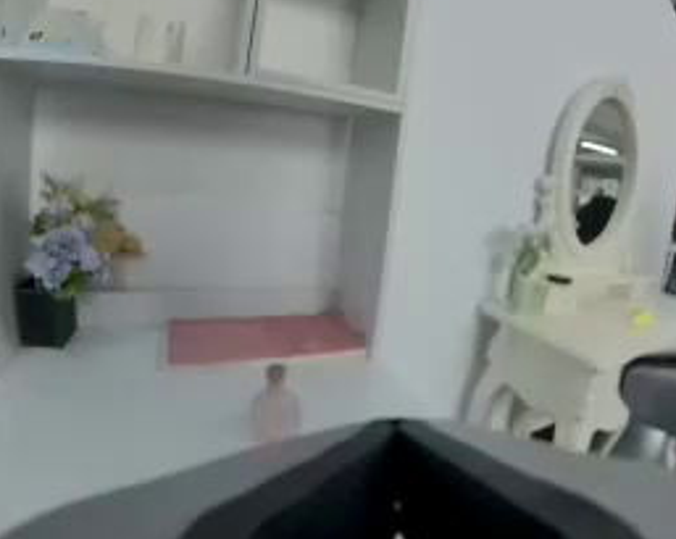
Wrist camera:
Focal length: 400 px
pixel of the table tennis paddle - Not in this picture.
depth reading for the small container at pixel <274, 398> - 0.56 m.
